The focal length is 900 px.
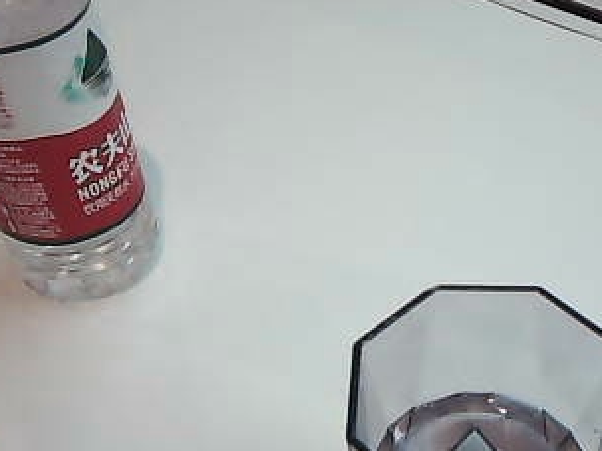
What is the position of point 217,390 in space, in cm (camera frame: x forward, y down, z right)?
(36.3, 6.6, -3.3)

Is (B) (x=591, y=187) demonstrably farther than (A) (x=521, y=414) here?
Yes

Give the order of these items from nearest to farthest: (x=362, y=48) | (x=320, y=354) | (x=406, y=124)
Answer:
(x=320, y=354)
(x=406, y=124)
(x=362, y=48)

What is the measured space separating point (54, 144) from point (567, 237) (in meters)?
0.224

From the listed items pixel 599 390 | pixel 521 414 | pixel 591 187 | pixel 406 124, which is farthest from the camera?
pixel 406 124

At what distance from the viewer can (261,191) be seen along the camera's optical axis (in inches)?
17.62

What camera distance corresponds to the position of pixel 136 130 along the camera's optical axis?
48.9 cm

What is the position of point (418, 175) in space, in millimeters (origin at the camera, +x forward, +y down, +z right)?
(447, -25, 58)

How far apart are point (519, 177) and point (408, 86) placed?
3.66 inches

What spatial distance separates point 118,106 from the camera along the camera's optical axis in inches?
14.32

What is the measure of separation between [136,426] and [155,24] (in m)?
0.286

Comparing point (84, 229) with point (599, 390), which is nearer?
point (599, 390)

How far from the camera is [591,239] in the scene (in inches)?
16.00

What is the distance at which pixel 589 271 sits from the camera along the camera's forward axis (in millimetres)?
392

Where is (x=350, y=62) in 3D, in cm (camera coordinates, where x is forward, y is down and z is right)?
(52.1, -9.2, 2.9)

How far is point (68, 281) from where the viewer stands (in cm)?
39.5

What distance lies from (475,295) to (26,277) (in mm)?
226

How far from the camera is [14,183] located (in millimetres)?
356

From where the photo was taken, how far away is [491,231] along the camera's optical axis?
0.415 m

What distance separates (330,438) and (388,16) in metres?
0.297

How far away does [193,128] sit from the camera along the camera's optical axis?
0.487 m

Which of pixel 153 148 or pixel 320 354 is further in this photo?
pixel 153 148

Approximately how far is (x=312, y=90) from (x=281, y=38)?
0.054m
